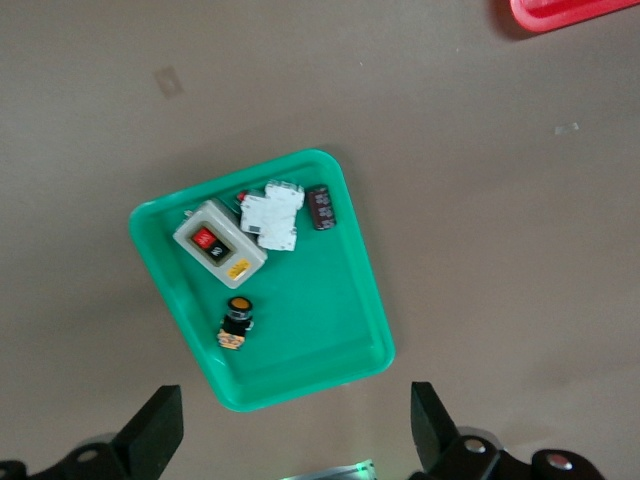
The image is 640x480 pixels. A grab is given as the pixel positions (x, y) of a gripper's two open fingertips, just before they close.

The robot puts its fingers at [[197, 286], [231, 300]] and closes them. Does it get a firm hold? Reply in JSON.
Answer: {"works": false, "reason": "finger_hits_object"}

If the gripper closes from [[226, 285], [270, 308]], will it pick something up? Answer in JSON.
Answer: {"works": false, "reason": "slips"}

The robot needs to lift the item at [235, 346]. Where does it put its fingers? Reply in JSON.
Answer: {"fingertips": [[216, 313], [259, 325]]}

